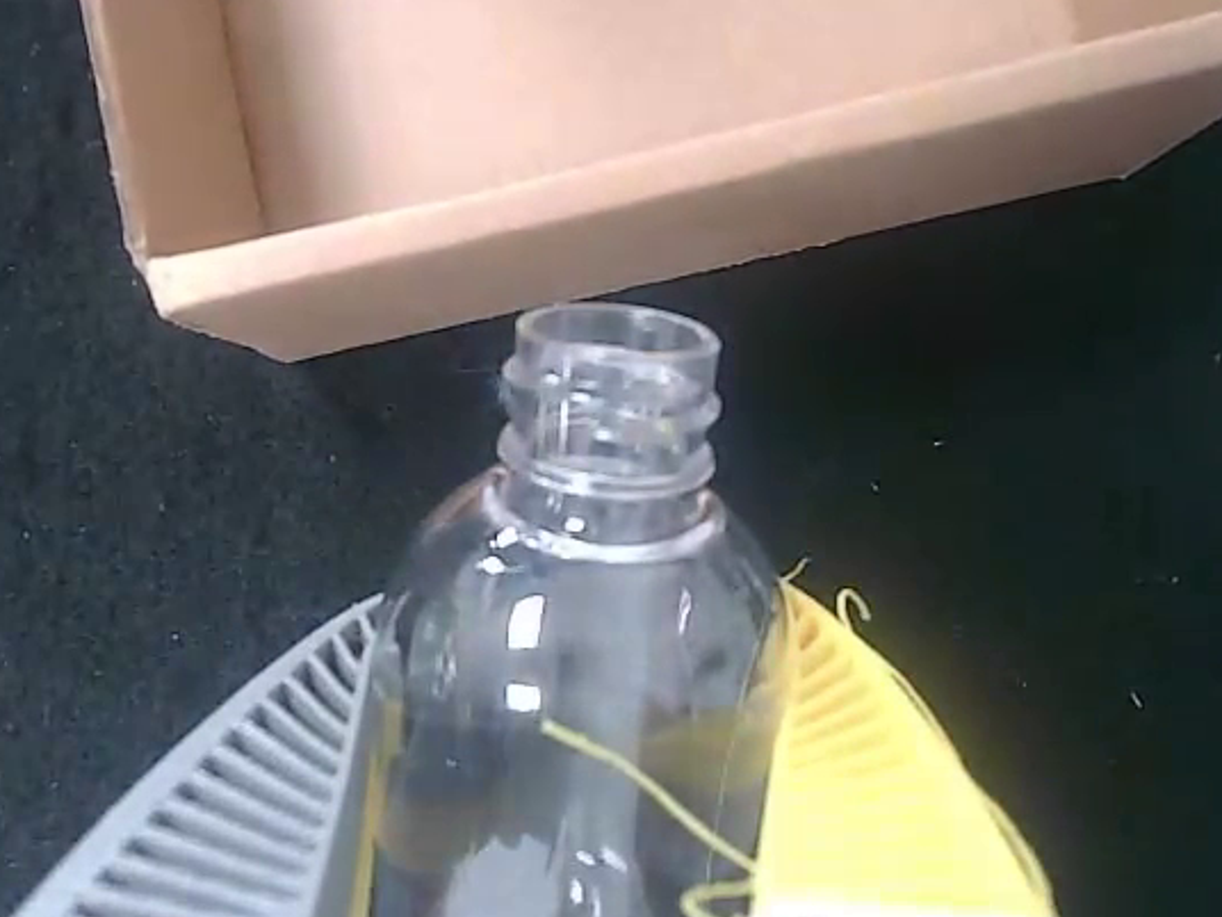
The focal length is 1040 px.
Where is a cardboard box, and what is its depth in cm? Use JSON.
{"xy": [660, 190], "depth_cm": 13.9}
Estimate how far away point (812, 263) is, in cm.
19.2
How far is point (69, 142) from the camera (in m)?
0.206
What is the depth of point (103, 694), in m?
0.196
